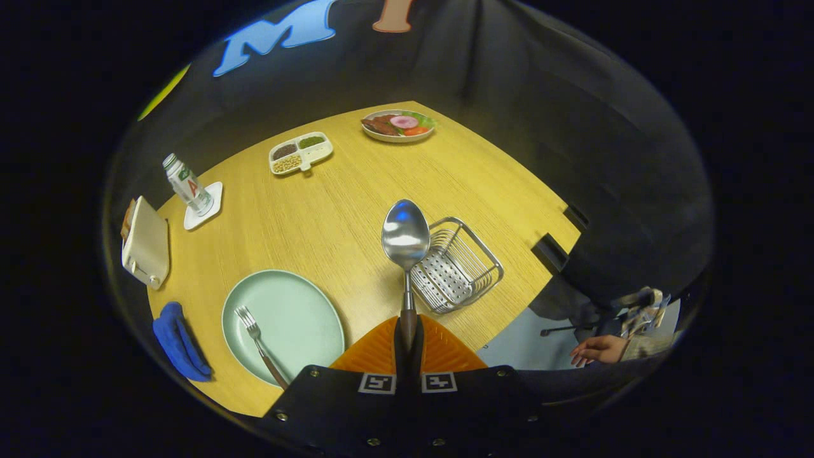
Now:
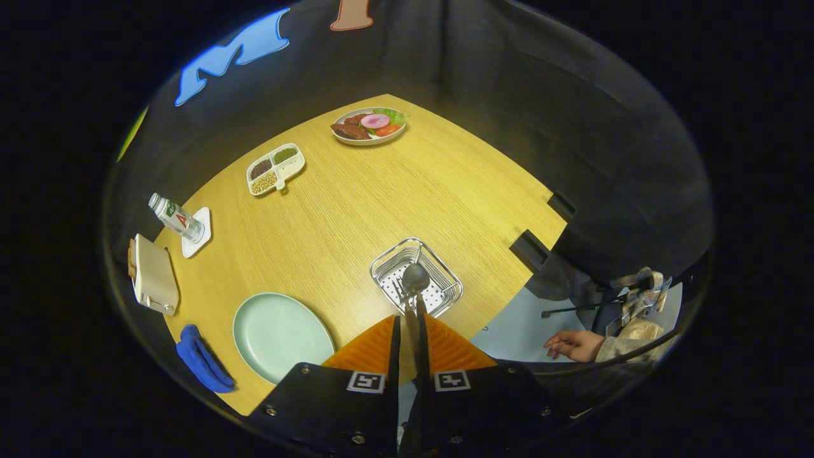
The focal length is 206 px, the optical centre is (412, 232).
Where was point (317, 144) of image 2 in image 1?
[345, 136]
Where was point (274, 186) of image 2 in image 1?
[298, 167]
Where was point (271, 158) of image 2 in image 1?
[296, 143]
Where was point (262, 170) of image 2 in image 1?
[287, 153]
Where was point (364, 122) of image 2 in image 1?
[393, 121]
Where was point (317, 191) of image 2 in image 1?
[343, 177]
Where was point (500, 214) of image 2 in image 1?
[522, 217]
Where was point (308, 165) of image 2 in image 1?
[335, 153]
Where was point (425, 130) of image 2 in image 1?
[451, 136]
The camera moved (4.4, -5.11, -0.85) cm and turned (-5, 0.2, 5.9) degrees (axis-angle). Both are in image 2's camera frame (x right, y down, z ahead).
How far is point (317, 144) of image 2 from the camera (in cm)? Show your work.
Match in image 1: (345, 136)
Lens distortion: too large to triangulate
Depth ≈ 49.2 cm
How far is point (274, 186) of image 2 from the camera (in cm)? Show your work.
Match in image 1: (298, 167)
Lens distortion: too large to triangulate
Depth ≈ 38.8 cm
